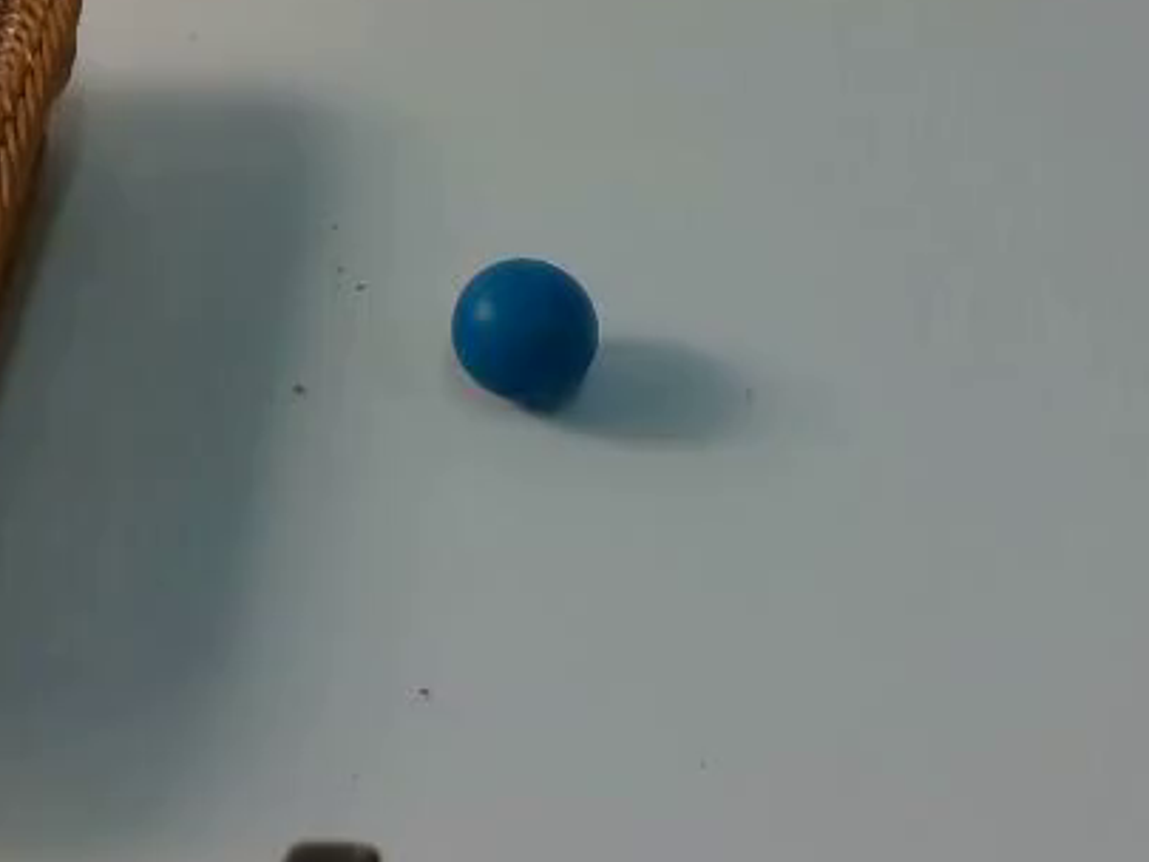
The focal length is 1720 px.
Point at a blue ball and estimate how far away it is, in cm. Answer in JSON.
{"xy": [529, 330], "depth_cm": 48.3}
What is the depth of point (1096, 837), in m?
0.411
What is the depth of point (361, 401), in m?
0.514
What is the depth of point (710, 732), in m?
0.434
